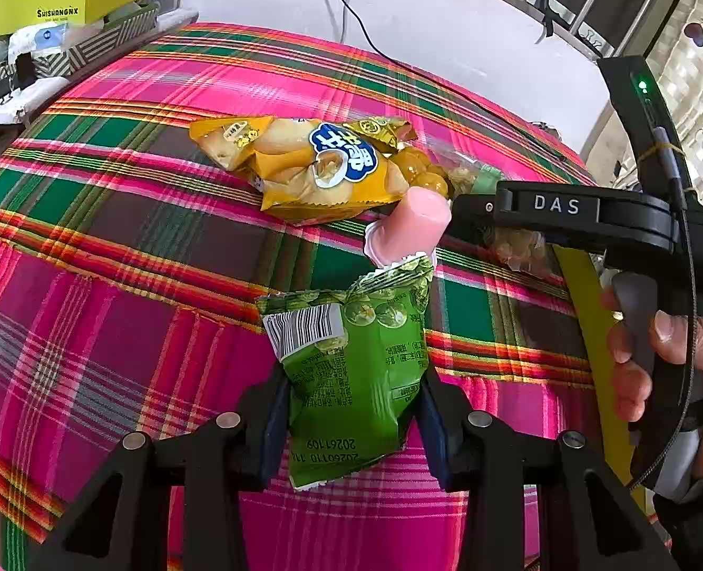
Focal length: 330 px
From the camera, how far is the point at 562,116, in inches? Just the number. 23.1
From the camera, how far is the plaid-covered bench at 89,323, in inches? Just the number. 4.4
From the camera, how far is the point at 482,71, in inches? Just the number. 21.6
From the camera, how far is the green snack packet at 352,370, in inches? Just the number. 3.7
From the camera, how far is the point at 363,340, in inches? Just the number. 3.7
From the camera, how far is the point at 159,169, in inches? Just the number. 6.7
